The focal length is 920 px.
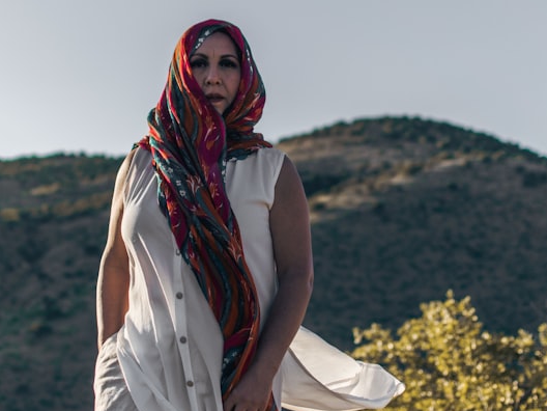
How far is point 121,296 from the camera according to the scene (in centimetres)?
262

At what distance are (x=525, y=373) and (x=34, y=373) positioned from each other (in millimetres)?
27431

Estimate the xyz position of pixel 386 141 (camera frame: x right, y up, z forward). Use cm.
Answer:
(692, 391, 5702)

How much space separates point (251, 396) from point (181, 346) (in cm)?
21

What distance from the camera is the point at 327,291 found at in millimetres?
35930

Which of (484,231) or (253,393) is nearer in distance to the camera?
(253,393)

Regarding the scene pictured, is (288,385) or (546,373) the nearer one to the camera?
(288,385)

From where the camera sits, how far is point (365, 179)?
155ft

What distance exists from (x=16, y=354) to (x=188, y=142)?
110 ft

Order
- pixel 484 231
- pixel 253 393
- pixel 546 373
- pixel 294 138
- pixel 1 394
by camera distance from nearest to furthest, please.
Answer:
1. pixel 253 393
2. pixel 546 373
3. pixel 1 394
4. pixel 484 231
5. pixel 294 138

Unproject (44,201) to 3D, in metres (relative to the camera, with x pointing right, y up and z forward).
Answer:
(-12.99, 0.20, 51.24)

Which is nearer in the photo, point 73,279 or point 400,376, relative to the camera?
point 400,376

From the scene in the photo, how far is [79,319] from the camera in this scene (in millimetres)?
36209

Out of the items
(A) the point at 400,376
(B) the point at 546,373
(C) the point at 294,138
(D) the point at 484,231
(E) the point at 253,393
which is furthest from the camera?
(C) the point at 294,138

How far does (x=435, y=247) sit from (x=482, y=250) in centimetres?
184

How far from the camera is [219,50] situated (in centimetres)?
253

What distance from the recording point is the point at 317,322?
33.7 metres

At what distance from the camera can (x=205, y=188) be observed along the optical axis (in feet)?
7.81

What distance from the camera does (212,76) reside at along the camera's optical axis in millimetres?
2507

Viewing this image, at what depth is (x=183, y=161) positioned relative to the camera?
244cm

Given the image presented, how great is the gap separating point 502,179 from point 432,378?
1416 inches

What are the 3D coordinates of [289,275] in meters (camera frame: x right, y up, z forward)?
(0.04, -0.19, 2.46)

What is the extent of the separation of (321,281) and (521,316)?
7.52m
